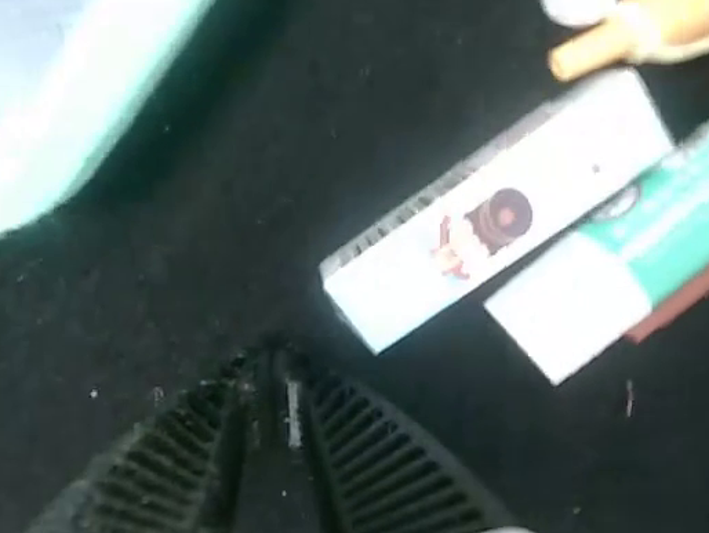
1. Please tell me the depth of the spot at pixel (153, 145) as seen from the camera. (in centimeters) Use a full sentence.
The estimated depth of the spot at pixel (153, 145) from the camera is 11.4 cm.
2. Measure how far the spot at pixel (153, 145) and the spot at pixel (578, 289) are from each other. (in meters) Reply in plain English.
Straight-line distance, the spot at pixel (153, 145) to the spot at pixel (578, 289): 0.081 m.
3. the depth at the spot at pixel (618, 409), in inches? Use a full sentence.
The spot at pixel (618, 409) lies at roughly 5.5 in from the camera.
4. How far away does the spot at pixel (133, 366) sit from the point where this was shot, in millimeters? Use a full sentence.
In camera coordinates, the spot at pixel (133, 366) has a depth of 123 mm.
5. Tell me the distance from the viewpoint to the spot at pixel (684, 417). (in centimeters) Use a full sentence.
The depth of the spot at pixel (684, 417) is 14.1 cm.
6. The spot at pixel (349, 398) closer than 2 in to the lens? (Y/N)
N
